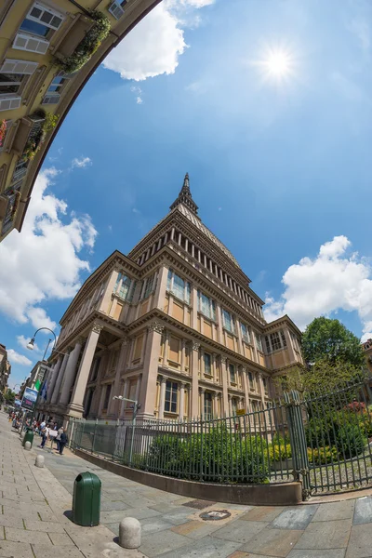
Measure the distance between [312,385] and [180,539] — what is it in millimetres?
22587

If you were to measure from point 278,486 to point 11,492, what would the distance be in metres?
6.34

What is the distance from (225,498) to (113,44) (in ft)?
67.6

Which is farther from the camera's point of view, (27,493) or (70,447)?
(70,447)

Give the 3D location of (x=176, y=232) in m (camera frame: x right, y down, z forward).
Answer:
(-1.18, -5.68, 29.30)

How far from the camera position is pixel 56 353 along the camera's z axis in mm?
37000

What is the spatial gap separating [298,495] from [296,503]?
16 cm

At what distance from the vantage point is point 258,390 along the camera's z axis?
3083 centimetres

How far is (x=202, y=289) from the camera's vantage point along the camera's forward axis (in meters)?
28.2

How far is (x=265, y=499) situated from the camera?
5.76 meters

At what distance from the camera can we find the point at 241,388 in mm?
27953

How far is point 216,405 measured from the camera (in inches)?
921

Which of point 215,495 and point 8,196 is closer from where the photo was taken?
point 215,495

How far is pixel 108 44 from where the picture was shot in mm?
13148

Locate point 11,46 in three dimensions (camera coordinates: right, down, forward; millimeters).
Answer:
(-6330, -8423, 8789)

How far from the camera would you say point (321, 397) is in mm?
5660

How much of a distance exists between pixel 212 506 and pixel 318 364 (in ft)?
74.0

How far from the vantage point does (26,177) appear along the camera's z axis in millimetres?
17062

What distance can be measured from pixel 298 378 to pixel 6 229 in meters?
30.0

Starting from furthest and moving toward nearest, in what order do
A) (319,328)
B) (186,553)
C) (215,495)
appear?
1. (319,328)
2. (215,495)
3. (186,553)

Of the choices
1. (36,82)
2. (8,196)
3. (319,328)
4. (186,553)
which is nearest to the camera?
(186,553)

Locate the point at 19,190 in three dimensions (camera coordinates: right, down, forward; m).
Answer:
(-11.82, -6.32, 17.23)

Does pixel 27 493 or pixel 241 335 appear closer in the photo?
pixel 27 493
